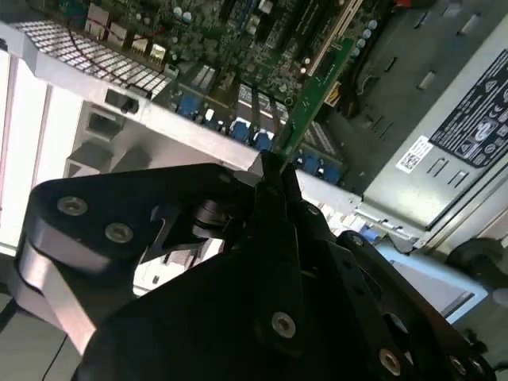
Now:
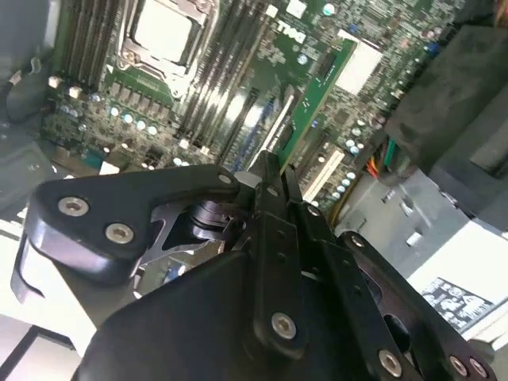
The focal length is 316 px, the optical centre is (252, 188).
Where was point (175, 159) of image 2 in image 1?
[175, 9]
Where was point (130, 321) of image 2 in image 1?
on the gripper
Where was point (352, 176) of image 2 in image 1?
[374, 25]
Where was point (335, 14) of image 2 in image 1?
out of view
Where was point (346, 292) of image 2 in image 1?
on the gripper
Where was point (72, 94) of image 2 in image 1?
out of view
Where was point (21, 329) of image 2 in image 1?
out of view
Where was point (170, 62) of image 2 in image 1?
out of view
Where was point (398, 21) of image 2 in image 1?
out of view
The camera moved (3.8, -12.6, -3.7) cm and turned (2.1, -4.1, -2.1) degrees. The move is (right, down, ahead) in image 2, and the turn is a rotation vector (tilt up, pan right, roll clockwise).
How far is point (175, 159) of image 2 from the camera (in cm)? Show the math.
Match in image 1: (175, 9)
Lens distortion: small
With the camera's turn undone = (175, 9) rotated by (-2.1, 4.1, 2.1) degrees = (206, 24)
Parallax in y = 24 − 159 = -135 px
Pixels from centre = 24 − 188 = -164 px
Depth = (focal length × move down − pixels from centre × move ahead) / parallax = (316 × (-12.6) − (-164) × (-3.7)) / (-135) = (-3981.6 − 606.8) / (-135) = -4588.4 / (-135) = 34.0 cm
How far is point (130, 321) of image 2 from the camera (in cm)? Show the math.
Match in image 1: it moves with the camera, so can't triangulate
Depth by eye ≈ 5.9 cm
